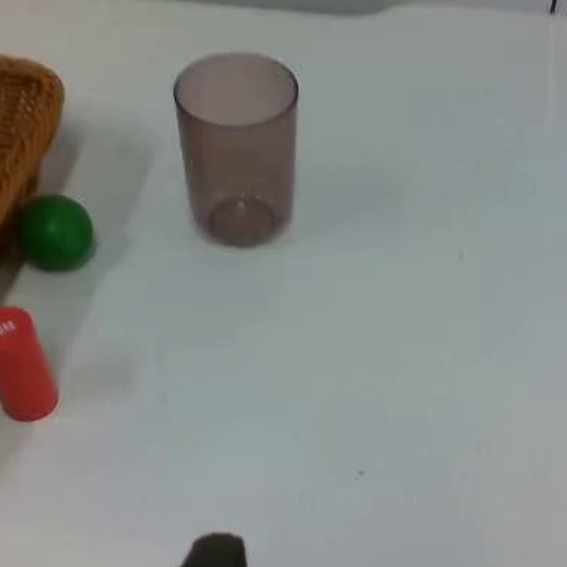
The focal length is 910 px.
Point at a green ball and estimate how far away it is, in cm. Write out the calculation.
Position in the image: (55, 229)
Edges: (18, 233), (93, 233)
Size in pixels = 93 - 18 = 75 px
Physical size ≈ 4.2 cm
Distance = focal length · physical size / size in pixels = 910 · 4.2 / 75 = 51.0 cm
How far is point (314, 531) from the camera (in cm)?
43.4
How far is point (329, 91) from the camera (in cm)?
67.1
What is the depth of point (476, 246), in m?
0.563
